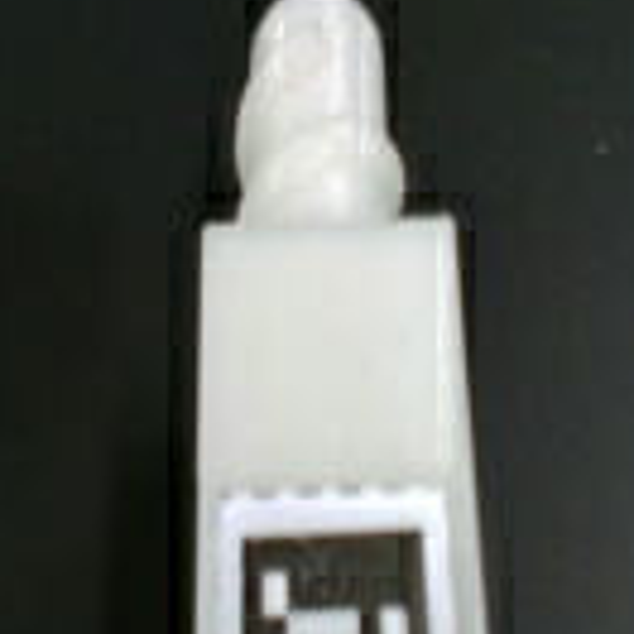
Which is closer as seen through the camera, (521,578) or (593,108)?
(521,578)

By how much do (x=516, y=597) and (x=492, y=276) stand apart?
30 mm

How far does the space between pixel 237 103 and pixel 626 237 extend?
0.07 metres

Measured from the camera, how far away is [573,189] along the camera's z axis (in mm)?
128

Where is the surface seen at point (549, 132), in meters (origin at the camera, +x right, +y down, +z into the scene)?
(0.039, -0.018, 0.131)

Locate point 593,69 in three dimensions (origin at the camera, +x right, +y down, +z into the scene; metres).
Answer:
(0.048, -0.024, 0.135)

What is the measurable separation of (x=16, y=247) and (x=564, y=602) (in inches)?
3.59

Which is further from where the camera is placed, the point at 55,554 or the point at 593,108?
the point at 593,108

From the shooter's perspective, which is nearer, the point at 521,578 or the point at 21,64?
the point at 521,578

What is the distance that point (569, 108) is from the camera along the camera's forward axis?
133mm

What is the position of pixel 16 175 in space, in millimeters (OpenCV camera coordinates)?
(-51, -14, 128)

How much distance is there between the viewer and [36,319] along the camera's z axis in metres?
0.12

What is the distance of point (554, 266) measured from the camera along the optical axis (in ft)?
0.41

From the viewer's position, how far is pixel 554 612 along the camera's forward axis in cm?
10.9

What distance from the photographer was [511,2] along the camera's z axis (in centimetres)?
13.9

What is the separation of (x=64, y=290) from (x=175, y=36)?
0.109 feet

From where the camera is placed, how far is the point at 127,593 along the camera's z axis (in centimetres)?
10.9

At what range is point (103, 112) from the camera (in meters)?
0.13

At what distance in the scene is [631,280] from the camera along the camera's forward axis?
4.88 inches

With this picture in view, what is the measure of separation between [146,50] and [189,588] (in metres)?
0.06

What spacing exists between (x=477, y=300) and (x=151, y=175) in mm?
55
